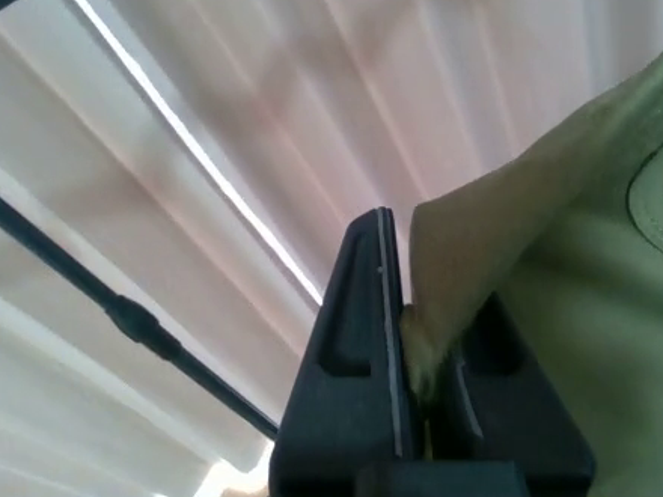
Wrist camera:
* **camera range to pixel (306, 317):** 100.5 cm
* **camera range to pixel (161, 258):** 86.7 cm
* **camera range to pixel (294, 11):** 67.8 cm
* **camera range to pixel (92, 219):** 79.1 cm
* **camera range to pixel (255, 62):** 71.1 cm
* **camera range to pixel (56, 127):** 70.4 cm
